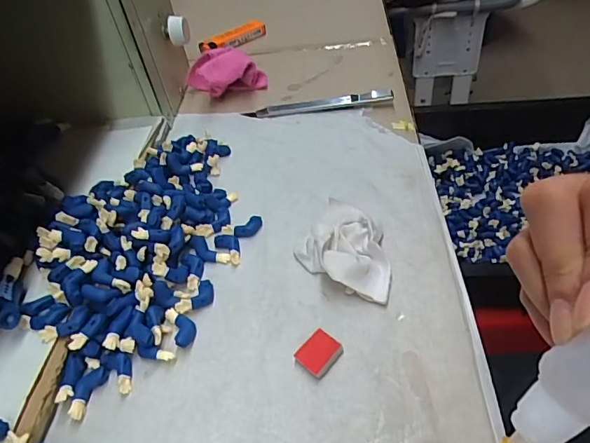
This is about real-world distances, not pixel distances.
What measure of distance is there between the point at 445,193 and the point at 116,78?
0.453 m

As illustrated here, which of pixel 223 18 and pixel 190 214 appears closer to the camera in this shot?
pixel 190 214

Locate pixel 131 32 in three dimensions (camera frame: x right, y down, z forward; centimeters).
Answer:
(-12.7, -14.7, 36.3)

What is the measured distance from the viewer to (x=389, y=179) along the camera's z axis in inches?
13.78

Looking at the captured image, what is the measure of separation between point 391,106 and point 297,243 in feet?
0.577

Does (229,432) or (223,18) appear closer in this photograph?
(229,432)

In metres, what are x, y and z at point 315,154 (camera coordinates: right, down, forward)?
(0.017, -0.054, 0.381)

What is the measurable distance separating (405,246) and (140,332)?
0.170 metres

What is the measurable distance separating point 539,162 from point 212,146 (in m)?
0.506

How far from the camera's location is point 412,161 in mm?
358

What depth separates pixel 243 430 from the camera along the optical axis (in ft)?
0.770

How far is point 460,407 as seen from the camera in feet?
0.757

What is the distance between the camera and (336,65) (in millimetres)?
480

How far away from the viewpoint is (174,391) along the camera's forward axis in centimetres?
25.3

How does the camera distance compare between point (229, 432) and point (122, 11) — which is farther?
point (122, 11)

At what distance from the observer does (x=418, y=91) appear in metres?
1.297

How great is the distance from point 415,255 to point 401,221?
0.104ft

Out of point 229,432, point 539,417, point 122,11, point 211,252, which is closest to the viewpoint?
point 539,417

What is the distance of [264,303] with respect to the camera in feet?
0.937

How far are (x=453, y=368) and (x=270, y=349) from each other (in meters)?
0.099

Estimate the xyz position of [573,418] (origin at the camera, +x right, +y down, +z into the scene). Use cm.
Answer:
(7.8, 5.5, 13.1)

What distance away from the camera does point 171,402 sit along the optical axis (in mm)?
249

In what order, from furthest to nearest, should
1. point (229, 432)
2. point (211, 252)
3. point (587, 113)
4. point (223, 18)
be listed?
1. point (223, 18)
2. point (587, 113)
3. point (211, 252)
4. point (229, 432)
